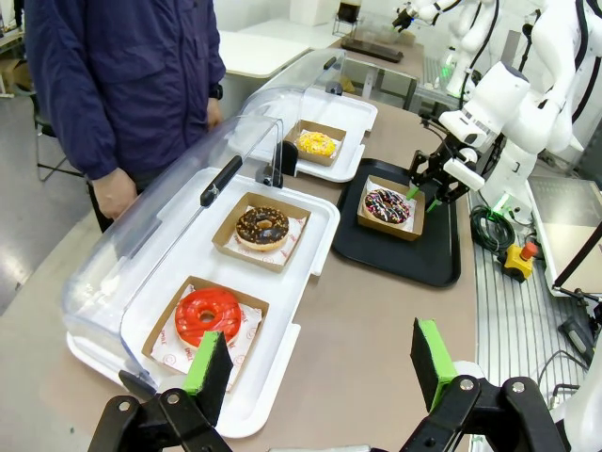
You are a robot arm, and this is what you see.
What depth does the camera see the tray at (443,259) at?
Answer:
63.6 cm
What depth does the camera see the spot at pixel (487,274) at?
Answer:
81.6 cm
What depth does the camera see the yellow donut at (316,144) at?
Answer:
77.8 cm
